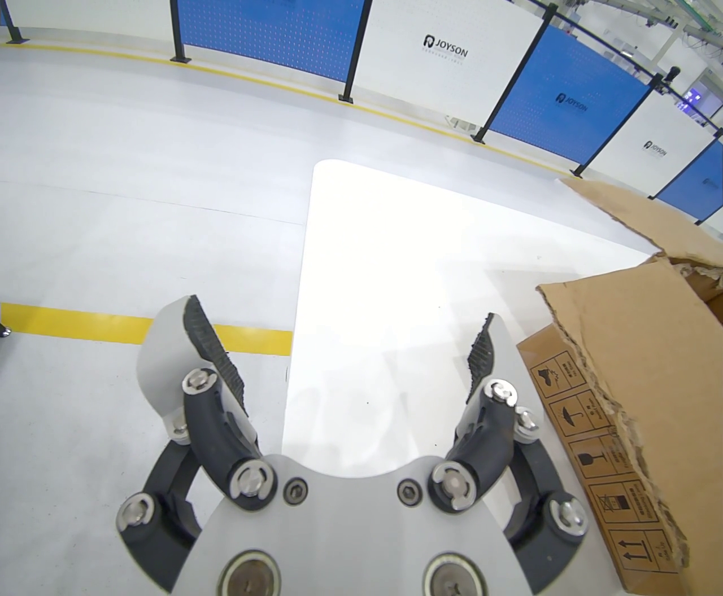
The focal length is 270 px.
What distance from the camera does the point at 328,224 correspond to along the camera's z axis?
1.111 ft

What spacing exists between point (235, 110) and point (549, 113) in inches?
116.12

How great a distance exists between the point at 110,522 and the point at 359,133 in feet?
8.007

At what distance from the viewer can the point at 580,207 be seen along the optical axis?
252.5cm

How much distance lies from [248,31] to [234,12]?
149 mm

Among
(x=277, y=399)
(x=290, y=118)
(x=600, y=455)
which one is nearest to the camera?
(x=600, y=455)

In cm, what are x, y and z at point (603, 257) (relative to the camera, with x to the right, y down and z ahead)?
(52.4, -9.5, 53.3)

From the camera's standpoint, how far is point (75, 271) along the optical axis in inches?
34.72

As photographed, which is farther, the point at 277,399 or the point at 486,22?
the point at 486,22

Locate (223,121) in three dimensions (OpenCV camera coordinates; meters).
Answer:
(-0.803, -1.151, 1.648)

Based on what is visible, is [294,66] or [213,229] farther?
[294,66]

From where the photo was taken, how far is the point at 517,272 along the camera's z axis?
0.400 m

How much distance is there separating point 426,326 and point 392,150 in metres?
2.129

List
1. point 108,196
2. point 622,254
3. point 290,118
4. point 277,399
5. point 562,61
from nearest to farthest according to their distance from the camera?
point 622,254
point 277,399
point 108,196
point 290,118
point 562,61

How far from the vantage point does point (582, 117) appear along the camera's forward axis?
2578 millimetres

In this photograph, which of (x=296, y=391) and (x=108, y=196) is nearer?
(x=296, y=391)

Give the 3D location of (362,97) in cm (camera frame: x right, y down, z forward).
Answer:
(10.7, -189.8, 242.1)

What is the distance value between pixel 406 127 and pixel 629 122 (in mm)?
2555

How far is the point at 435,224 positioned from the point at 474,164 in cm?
241.8

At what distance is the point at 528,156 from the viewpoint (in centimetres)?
291.2

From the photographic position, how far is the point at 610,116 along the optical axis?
2568 millimetres

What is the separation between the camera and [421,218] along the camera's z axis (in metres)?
0.405

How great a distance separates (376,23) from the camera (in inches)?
78.47
